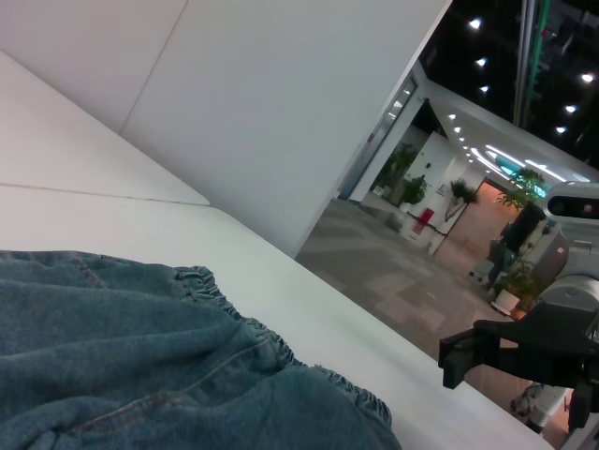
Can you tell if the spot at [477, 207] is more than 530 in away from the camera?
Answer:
no
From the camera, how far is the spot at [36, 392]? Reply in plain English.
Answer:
The spot at [36, 392] appears at a camera distance of 10.4 in.
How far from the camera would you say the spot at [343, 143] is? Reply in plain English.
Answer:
The distance between the lens and the spot at [343, 143] is 35.9 in.
